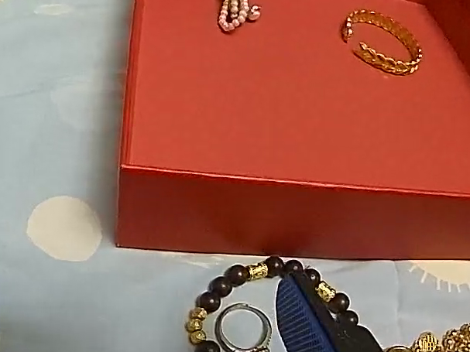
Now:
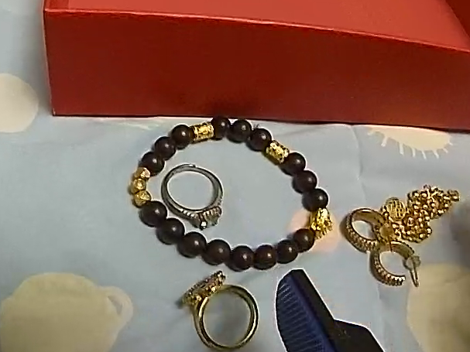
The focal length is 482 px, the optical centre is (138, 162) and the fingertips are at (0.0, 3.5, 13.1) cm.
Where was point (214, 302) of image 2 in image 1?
out of view
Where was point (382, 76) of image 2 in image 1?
[429, 222]
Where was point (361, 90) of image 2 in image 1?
[407, 231]
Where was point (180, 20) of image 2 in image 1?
[244, 180]
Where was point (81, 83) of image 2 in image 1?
[146, 223]
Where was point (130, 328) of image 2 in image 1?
out of view
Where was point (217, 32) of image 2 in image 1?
[278, 189]
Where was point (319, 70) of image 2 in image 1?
[372, 220]
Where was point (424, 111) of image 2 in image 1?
[463, 246]
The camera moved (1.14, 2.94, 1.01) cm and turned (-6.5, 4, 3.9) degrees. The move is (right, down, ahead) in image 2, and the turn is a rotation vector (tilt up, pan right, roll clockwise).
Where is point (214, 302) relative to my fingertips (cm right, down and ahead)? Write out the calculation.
In image 1: out of view, so can't triangulate
Depth ≈ 14.2 cm
Right of the camera ≈ 2.3 cm
Down from the camera ≈ 4.3 cm
Offset = (right, down, depth) - fingertips = (2.3, 4.3, 14.2) - (0.0, 3.5, 13.1) = (2.3, 0.8, 1.1) cm
If I closed now, would that point be between the fingertips? maybe
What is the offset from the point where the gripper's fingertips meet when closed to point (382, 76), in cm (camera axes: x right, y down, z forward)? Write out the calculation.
In image 1: (429, 222)
Lens distortion: too large to triangulate
Depth ≈ 16.2 cm
Right of the camera ≈ 9.2 cm
Down from the camera ≈ -3.2 cm
Offset = (right, down, depth) - fingertips = (9.2, -3.2, 16.2) - (0.0, 3.5, 13.1) = (9.2, -6.7, 3.1) cm
If I closed now, would that point be between the fingertips? no
